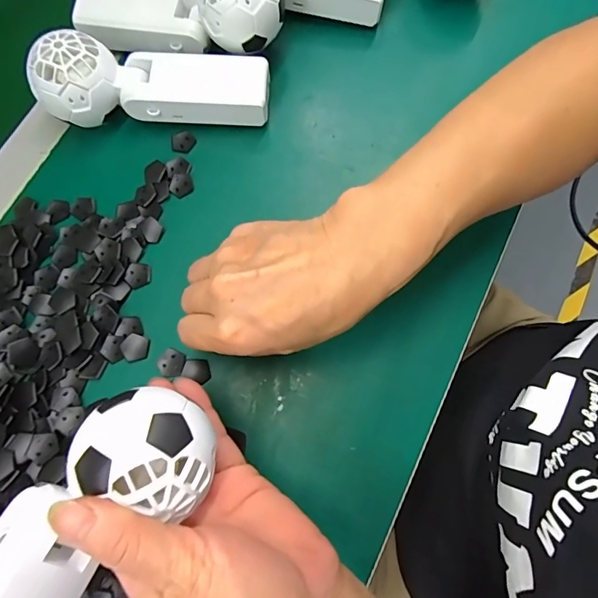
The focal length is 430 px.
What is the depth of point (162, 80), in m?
0.295
